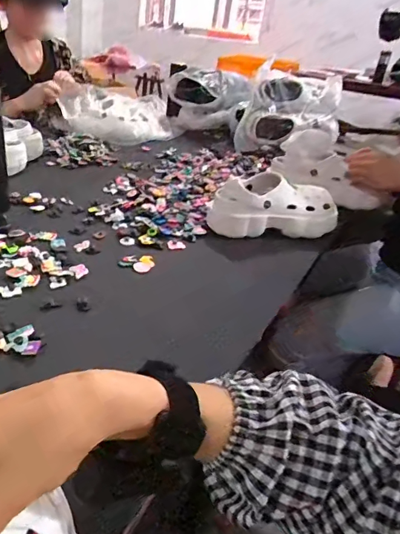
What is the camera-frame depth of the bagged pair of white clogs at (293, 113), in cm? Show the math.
Edge pixels: (233, 134), (338, 134)
Real size across the line of sight ≈ 32.0 cm
Size in the image = 338 − 233 = 105 px
Focal length ≈ 440 px
Distance = focal length × real size ÷ size in the image = 440 × 32.0 ÷ 105 = 134.1 cm
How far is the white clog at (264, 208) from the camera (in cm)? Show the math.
Edge pixels: (207, 212), (338, 214)
Real size across the line of sight ≈ 26.1 cm
Size in the image = √((338 − 207)² + (214 − 212)²) = 131 px
Distance = focal length × real size ÷ size in the image = 440 × 26.1 ÷ 131 = 87.7 cm
